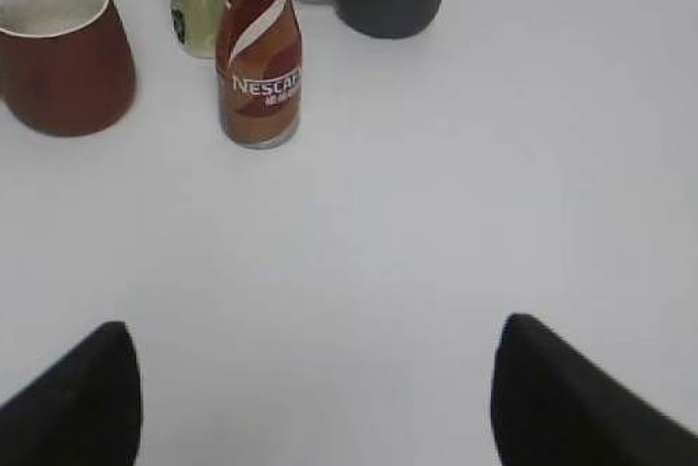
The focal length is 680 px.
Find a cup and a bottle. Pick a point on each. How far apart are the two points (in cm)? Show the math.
Cup: pixel (42, 89), depth ≈ 42.5 cm
Bottle: pixel (259, 36), depth ≈ 39.7 cm
Gap across the image ≈ 13.9 cm
Depth gap = 42.5 - 39.7 = 2.8 cm
Straight-line distance = √(gap across the image² + depth gap²) = √(13.9² + 2.8²) = 14.2 cm
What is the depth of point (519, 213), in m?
0.441
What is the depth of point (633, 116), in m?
0.508
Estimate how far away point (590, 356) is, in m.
0.380
